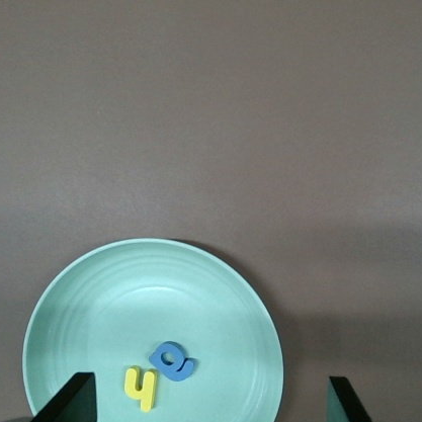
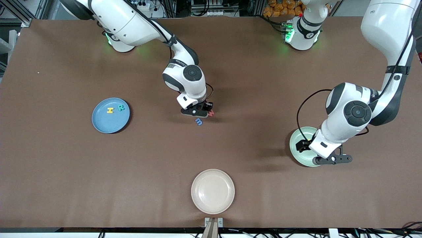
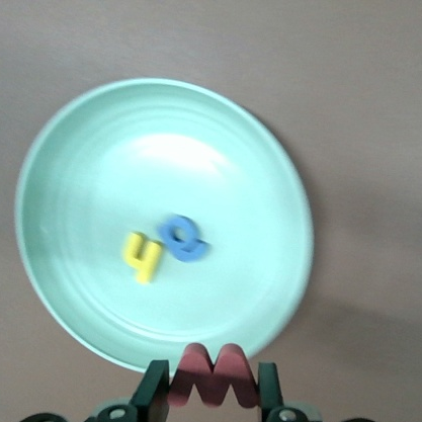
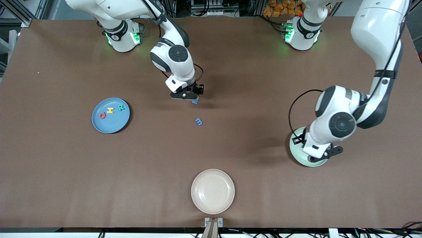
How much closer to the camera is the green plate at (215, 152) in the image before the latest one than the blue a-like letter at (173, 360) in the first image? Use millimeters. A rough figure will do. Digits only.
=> 59
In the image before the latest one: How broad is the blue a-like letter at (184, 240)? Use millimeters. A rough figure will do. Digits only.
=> 25
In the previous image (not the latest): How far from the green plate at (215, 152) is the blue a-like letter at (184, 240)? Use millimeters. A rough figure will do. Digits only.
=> 64
